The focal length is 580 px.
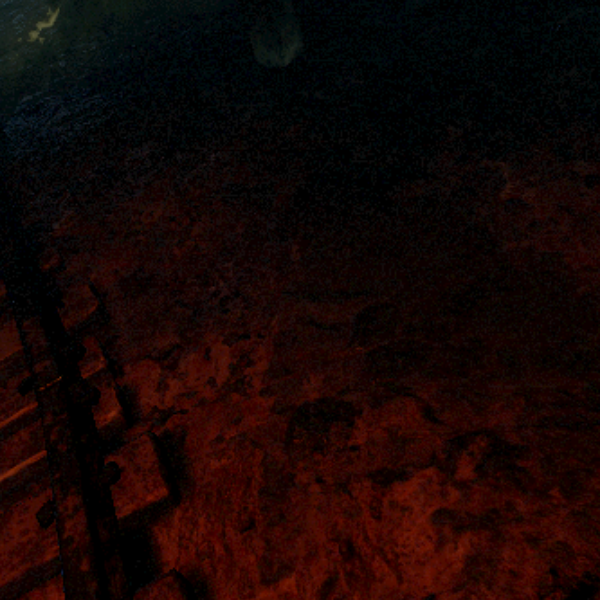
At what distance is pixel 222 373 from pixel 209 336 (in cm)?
18

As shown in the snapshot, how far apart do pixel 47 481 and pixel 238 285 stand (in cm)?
94

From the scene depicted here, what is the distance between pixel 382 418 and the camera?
5.58 feet

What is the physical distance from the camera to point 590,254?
1.99 meters

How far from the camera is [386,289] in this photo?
2.10 meters

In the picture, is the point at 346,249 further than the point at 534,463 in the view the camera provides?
Yes

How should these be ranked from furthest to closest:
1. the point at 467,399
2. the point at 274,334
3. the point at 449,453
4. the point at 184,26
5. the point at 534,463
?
the point at 184,26, the point at 274,334, the point at 467,399, the point at 449,453, the point at 534,463

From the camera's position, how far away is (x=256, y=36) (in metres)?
3.26

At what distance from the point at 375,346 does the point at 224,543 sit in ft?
2.38

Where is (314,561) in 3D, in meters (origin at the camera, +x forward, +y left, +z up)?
(1.50, -0.02, -0.61)

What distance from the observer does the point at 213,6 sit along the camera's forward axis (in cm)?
424

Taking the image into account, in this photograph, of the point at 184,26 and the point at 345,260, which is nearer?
the point at 345,260

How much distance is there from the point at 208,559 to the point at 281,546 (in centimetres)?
21

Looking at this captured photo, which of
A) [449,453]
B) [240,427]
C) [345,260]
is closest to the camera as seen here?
[449,453]

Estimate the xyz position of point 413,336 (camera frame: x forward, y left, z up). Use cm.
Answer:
(193, -35, -10)

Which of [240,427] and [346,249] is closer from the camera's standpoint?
[240,427]

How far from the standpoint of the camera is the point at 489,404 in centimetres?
169

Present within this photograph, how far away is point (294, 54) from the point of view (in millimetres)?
3368

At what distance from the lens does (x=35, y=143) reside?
3.18m

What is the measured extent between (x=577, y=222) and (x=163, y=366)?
153 centimetres

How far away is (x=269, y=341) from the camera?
2.06 meters

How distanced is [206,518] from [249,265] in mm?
967

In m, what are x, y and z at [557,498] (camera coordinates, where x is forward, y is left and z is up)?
(1.38, -0.55, -0.41)
